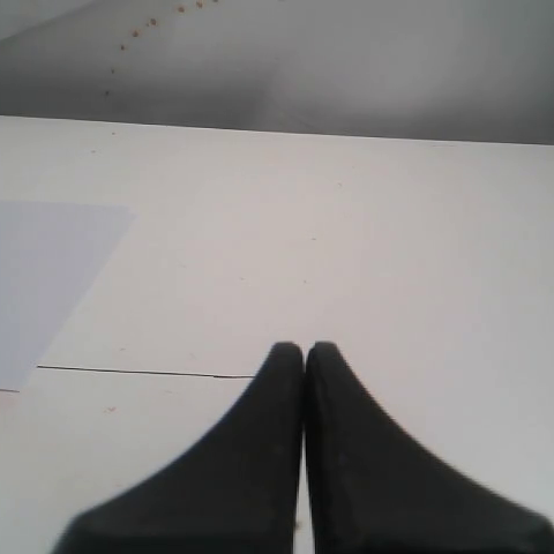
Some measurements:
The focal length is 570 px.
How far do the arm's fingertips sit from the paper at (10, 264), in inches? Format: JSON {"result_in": 15.2}
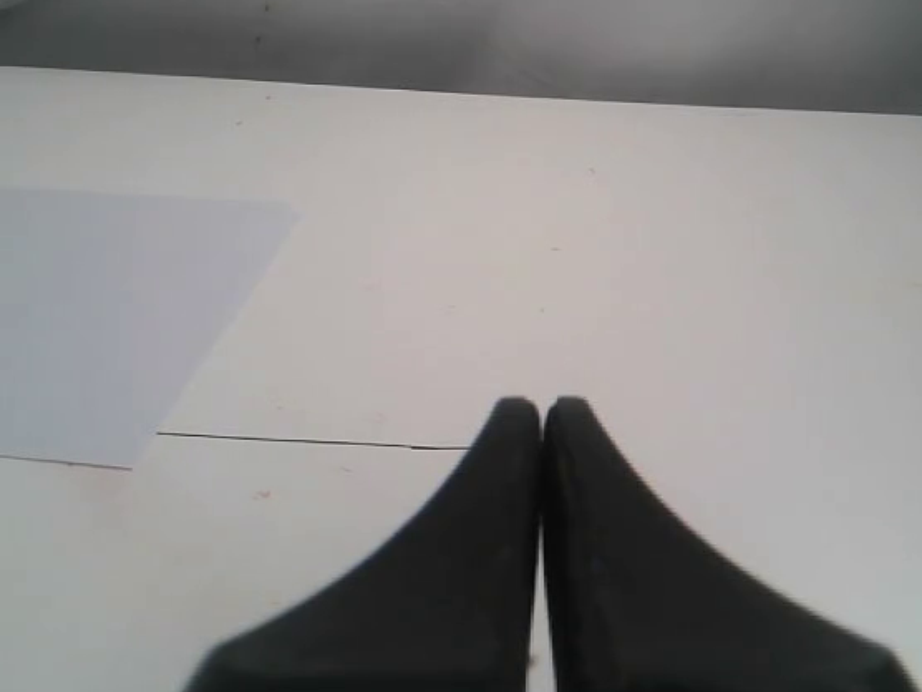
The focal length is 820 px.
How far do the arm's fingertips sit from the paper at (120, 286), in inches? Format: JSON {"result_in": 15.2}
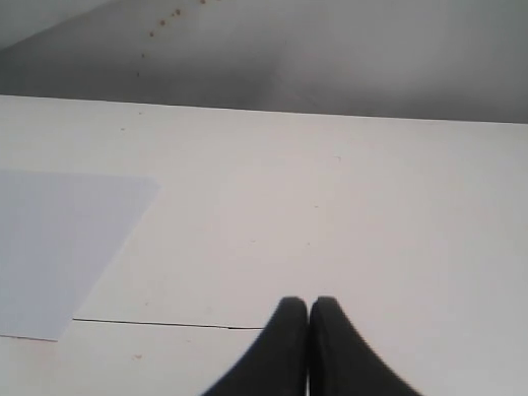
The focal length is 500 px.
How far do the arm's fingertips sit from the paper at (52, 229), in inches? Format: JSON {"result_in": 15.1}
